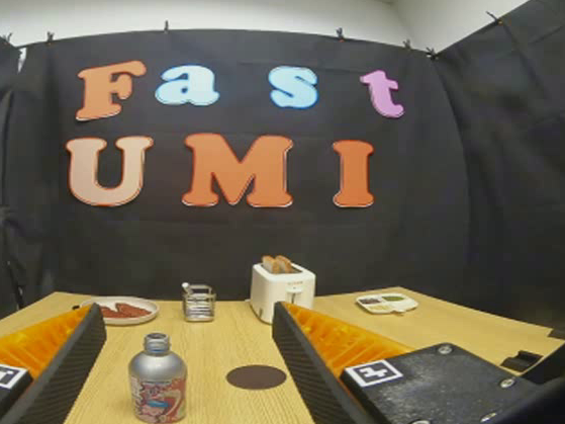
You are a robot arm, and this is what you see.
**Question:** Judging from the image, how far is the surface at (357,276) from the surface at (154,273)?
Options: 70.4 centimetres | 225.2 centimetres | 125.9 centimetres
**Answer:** 70.4 centimetres

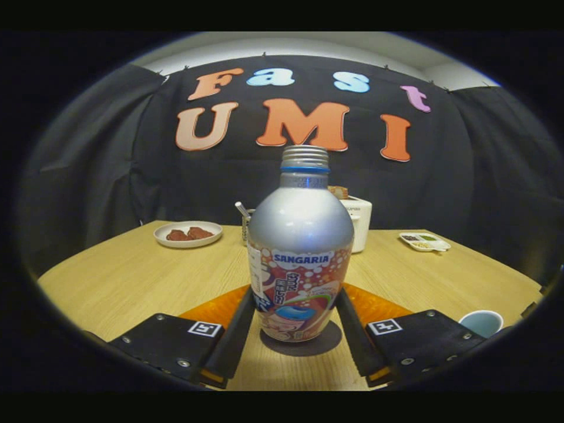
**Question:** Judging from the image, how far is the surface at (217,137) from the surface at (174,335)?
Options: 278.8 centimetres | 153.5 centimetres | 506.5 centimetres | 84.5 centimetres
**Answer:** 84.5 centimetres

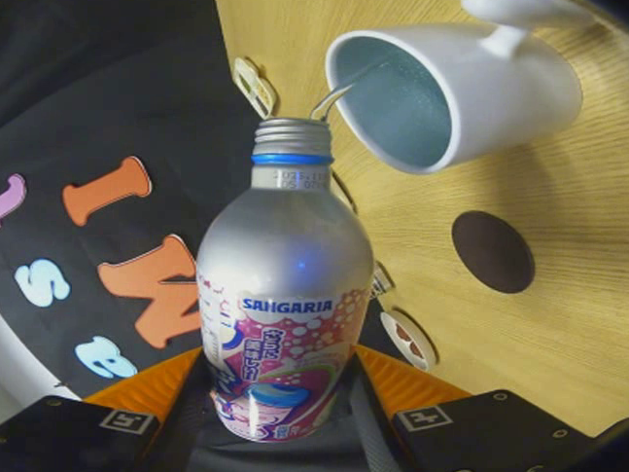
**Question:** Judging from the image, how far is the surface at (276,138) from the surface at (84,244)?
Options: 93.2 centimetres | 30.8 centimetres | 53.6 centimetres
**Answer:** 93.2 centimetres

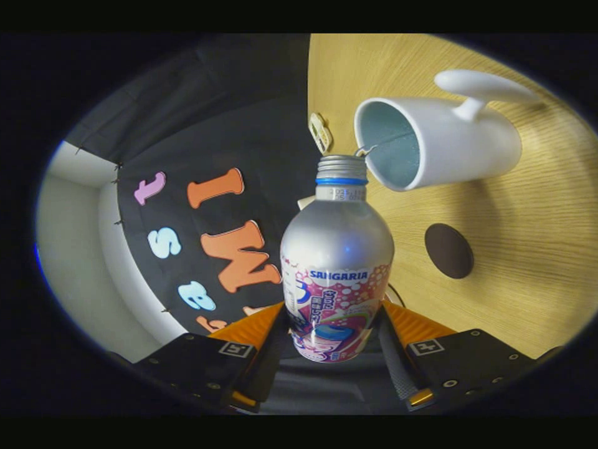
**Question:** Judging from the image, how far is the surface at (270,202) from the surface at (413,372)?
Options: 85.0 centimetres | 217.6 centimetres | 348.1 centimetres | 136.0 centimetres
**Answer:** 85.0 centimetres

